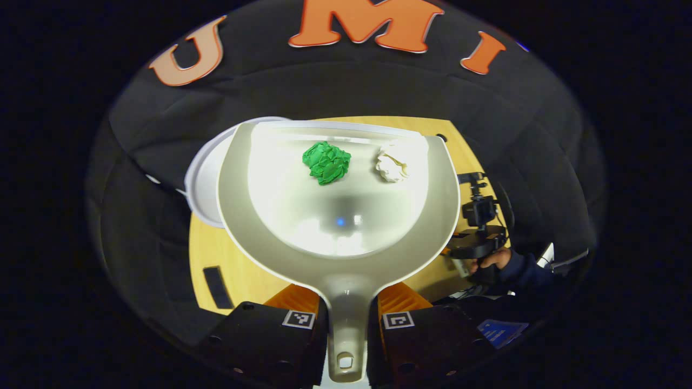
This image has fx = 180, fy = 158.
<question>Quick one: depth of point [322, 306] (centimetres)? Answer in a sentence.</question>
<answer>The distance between the lens and point [322, 306] is 7.8 cm.</answer>
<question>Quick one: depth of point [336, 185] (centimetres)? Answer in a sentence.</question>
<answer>The distance between the lens and point [336, 185] is 13.9 cm.</answer>
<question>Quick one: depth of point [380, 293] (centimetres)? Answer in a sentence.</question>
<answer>The distance between the lens and point [380, 293] is 8.9 cm.</answer>
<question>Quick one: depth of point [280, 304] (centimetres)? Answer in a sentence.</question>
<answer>The distance between the lens and point [280, 304] is 7.5 cm.</answer>
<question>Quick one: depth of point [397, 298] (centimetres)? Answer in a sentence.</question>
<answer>The distance between the lens and point [397, 298] is 8.3 cm.</answer>
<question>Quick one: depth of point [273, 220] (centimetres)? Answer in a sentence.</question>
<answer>The distance between the lens and point [273, 220] is 12.8 cm.</answer>
